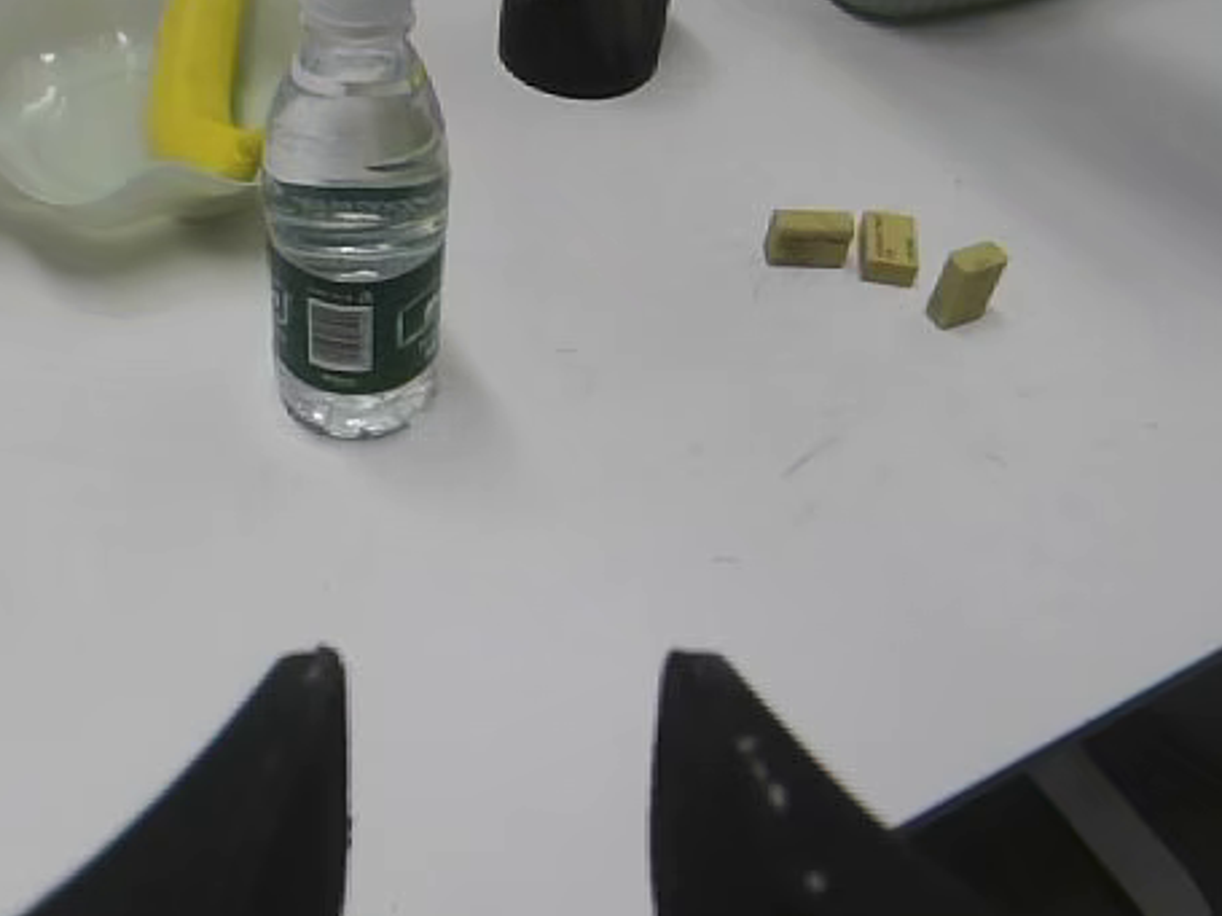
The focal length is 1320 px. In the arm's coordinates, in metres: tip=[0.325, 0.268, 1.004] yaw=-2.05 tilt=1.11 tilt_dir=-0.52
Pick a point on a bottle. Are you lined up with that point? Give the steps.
Bottle: pixel (353, 173)
Going straight down, the gripper lands: below the image
Gap right in the image ≈ -0.027 m
Gap up in the image ≈ 0.252 m
Image right, in the arm's axes = (cos(yaw), sin(yaw)) = (cos(-2.05), sin(-2.05)) = (-0.461, -0.887)
Image up, in the arm's axes = (-sin(yaw), cos(yaw)) = (0.887, -0.461)
Move = gap right · image right + gap up · image up = -0.027 · (-0.461, -0.887) + 0.252 · (0.887, -0.461) = (0.236, -0.092) m
New position = tip + move = (0.325, 0.268) + (0.236, -0.092) = (0.561, 0.176) m
Length of the move = √(0.236² + (-0.092)²) = 0.253 m
Lined up (within 0.02 m)? 0.253 ≥ 0.02, so no
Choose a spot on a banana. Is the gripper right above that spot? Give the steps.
Banana: pixel (192, 130)
Going straight down, the gripper lands: below the image
Gap right in the image ≈ -0.096 m
Gap up in the image ≈ 0.368 m
Image right, in the arm's axes = (cos(yaw), sin(yaw)) = (cos(-2.05), sin(-2.05)) = (-0.461, -0.887)
Image up, in the arm's axes = (-sin(yaw), cos(yaw)) = (0.887, -0.461)
Move = gap right · image right + gap up · image up = -0.096 · (-0.461, -0.887) + 0.368 · (0.887, -0.461) = (0.371, -0.084) m
New position = tip + move = (0.325, 0.268) + (0.371, -0.084) = (0.696, 0.184) m
Length of the move = √(0.371² + (-0.084)²) = 0.380 m
Lined up (within 0.02 m)? 0.380 ≥ 0.02, so no
